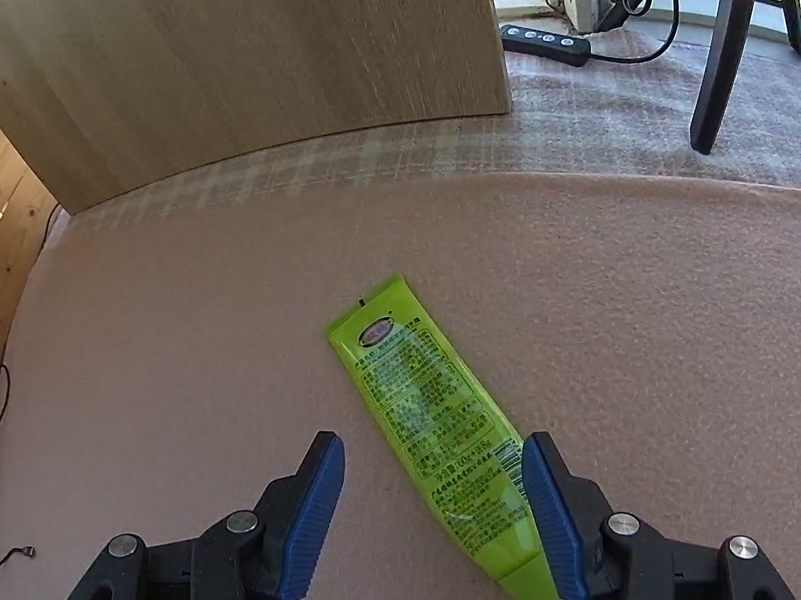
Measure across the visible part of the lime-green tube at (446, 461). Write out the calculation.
True size ≈ 4.1 cm
Endpoints: (414, 483), (508, 421)
Size in the image = √((508 − 414)² + (483 − 421)²) = 113 px
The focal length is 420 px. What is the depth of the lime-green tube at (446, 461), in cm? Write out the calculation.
Distance from the camera = focal length × true size ÷ size in the image = 420 × 4.1 ÷ 113 = 15.2 cm
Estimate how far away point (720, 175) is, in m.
0.167
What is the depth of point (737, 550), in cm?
6.1
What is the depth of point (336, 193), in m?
0.232
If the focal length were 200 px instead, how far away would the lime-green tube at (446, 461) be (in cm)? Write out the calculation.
Distance from the camera = focal length × true size ÷ size in the image = 200 × 4.1 ÷ 113 = 7.3 cm
